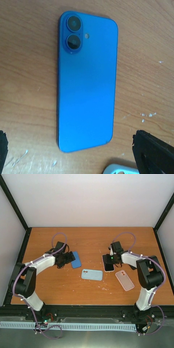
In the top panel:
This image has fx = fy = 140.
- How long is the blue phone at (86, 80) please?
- About 14.6 centimeters
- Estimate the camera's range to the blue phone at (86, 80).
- About 15.2 centimeters
